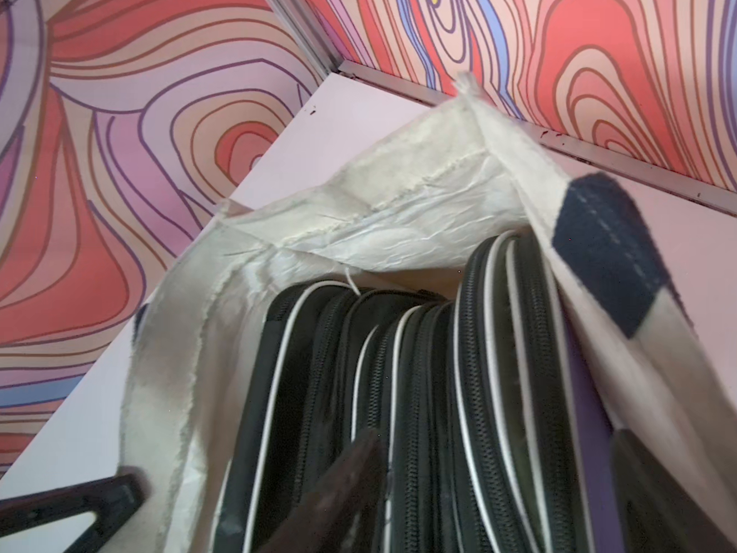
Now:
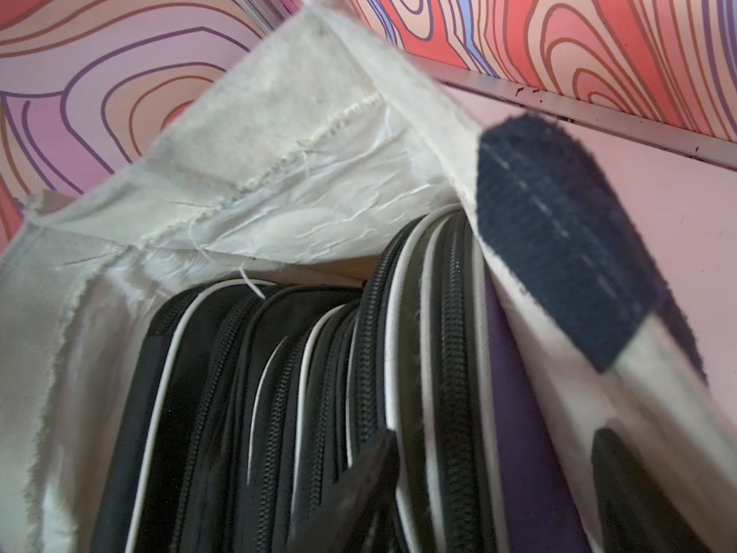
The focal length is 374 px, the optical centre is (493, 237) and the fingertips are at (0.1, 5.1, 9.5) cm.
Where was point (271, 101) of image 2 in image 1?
[417, 149]
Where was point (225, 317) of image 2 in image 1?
[323, 310]
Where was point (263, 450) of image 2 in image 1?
[365, 412]
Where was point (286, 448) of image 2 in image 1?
[385, 411]
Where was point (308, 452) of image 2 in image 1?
[404, 414]
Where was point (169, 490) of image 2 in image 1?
[290, 440]
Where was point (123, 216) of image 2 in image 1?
[281, 222]
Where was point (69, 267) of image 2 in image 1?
[226, 258]
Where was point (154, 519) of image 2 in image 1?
[280, 461]
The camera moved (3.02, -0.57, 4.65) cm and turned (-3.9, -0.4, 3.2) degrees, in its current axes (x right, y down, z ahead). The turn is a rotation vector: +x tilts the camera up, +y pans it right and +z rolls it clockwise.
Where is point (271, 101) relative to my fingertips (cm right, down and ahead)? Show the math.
In image 1: (417, 149)
Lens distortion: small
Corrected for the turn = (417, 149) rotated by (3.9, 0.4, -3.2) degrees = (413, 126)
Parallax in x = 413 − 271 = 142 px
Pixels from centre = 413 − 493 = -80 px
Depth = (focal length × move right − pixels from centre × move ahead) / parallax = (374 × 3.02 − (-80) × 4.65) / 142 = (1129.48 − (-372)) / 142 = 1501.48 / 142 = 10.6 cm
Right of the camera ≈ -6.3 cm
Down from the camera ≈ -3.6 cm
Offset = (right, down, depth) − fingertips = (-6.3, -3.6, 10.6) − (0.1, 5.1, 9.5) = (-6.4, -8.7, 1.1) cm
Between the fingers? no
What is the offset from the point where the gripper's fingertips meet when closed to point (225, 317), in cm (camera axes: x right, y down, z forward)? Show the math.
In image 1: (323, 310)
Lens distortion: small
Corrected for the turn = (323, 310) rotated by (3.9, 0.4, -3.2) degrees = (332, 293)
Parallax in x = 332 − 225 = 107 px
Pixels from centre = 332 − 493 = -161 px
Depth = (focal length × move right − pixels from centre × move ahead) / parallax = (374 × 3.02 − (-161) × 4.65) / 107 = (1129.48 − (-748.65)) / 107 = 1878.13 / 107 = 17.6 cm
Right of the camera ≈ -12.6 cm
Down from the camera ≈ 3.5 cm
Offset = (right, down, depth) − fingertips = (-12.6, 3.5, 17.6) − (0.1, 5.1, 9.5) = (-12.7, -1.6, 8.1) cm
Between the fingers? no
